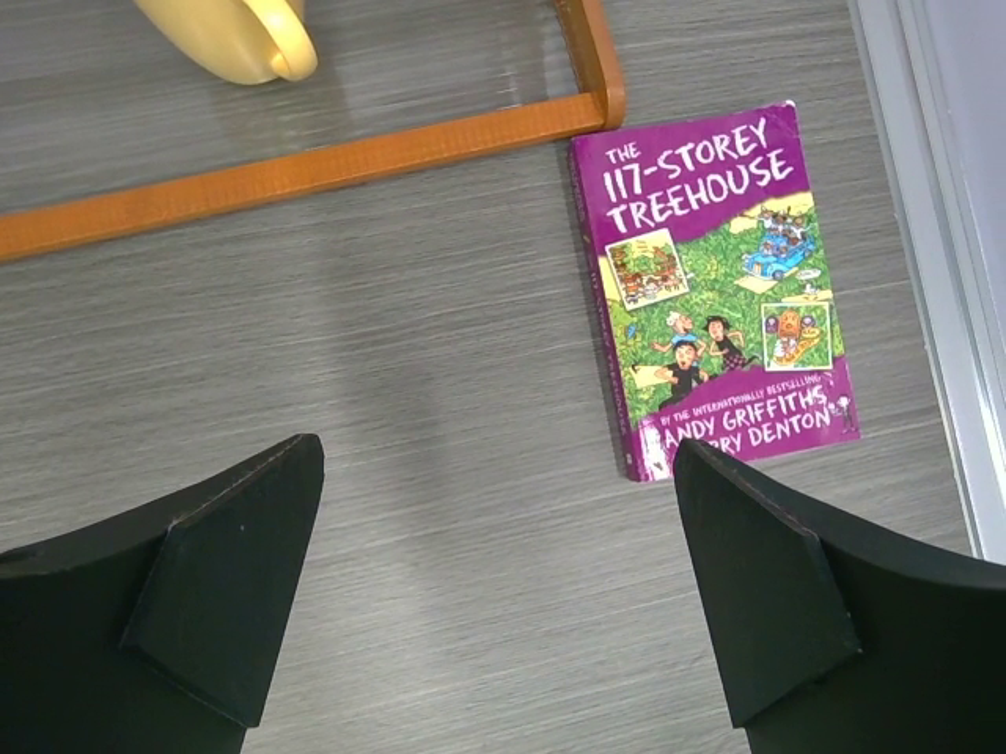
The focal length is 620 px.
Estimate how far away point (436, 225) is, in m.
0.35
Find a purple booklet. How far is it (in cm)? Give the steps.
Pixel: (711, 274)
Opposite edges: (601, 311), (828, 268)
Apparent size = sqrt((828 - 601)^2 + (311 - 268)^2) = 231 px
True size ≈ 13.1 cm
Distance = focal length * true size / apparent size = 620 * 13.1 / 231 = 35.2 cm
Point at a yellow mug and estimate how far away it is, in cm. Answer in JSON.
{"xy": [245, 40], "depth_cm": 28.2}
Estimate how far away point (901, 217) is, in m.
0.39
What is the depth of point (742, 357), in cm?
33.9
